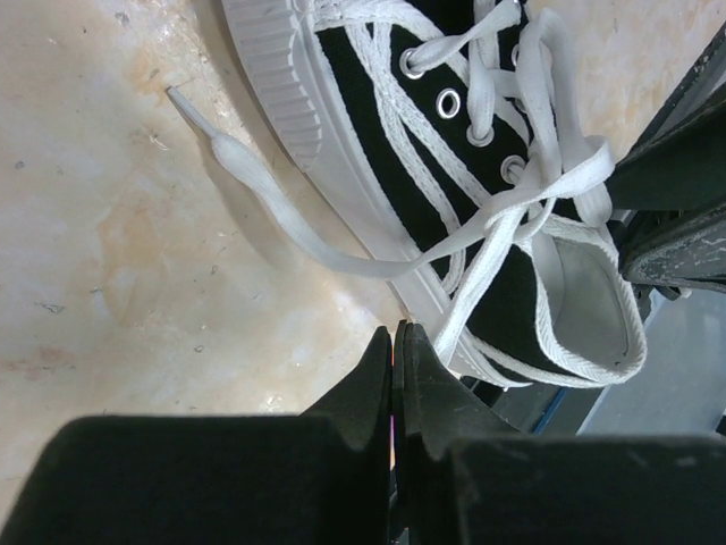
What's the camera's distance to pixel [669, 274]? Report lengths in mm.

153 mm

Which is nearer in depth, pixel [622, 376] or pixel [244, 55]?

pixel [244, 55]

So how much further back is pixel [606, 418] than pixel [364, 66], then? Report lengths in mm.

267 mm

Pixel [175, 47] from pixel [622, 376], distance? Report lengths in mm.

201 mm

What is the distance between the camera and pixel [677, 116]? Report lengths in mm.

357 mm

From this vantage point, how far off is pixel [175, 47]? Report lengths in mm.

148 mm

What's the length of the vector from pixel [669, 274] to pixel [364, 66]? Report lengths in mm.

117 mm

